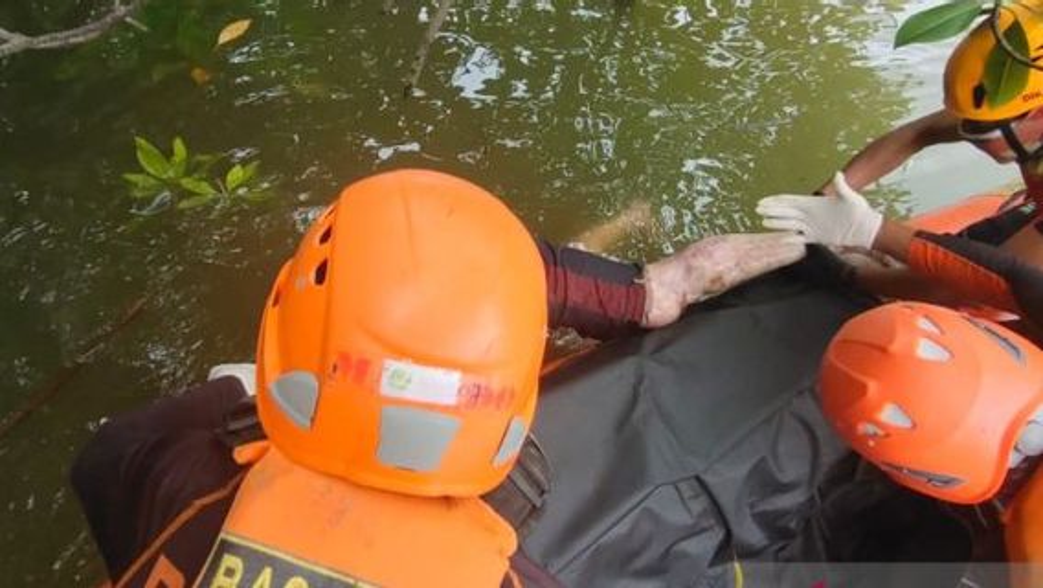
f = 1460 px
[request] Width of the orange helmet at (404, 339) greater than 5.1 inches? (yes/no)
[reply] yes
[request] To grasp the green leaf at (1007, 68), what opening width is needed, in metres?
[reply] approx. 0.039 metres
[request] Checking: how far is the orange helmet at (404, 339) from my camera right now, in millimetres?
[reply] approx. 1131 millimetres
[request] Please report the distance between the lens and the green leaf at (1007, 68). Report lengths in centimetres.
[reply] approx. 128.9 centimetres
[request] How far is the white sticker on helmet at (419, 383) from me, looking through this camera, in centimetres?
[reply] approx. 113.5 centimetres
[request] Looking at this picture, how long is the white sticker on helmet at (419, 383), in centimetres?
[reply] approx. 6.1 centimetres
